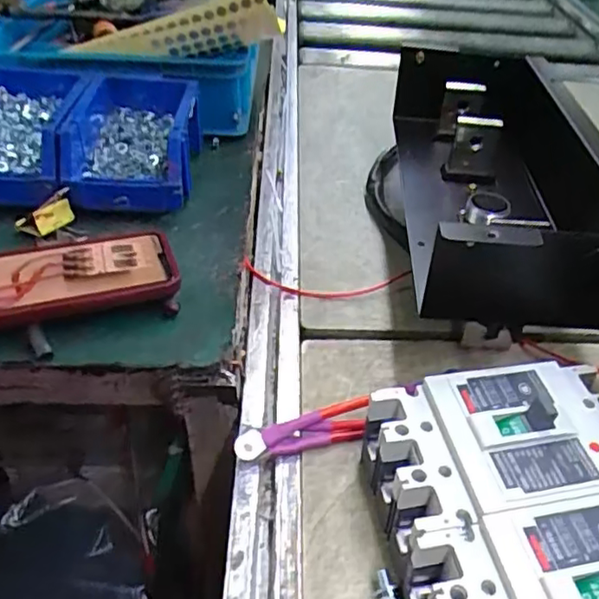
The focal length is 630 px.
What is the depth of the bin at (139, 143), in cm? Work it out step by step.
Opposite edges: (58, 143), (201, 143)
Real size ≈ 13.7 cm
Size in pixels = 201 - 58 = 143 px
Distance from the camera = focal length × real size / size in pixels = 630 × 13.7 / 143 = 60.4 cm
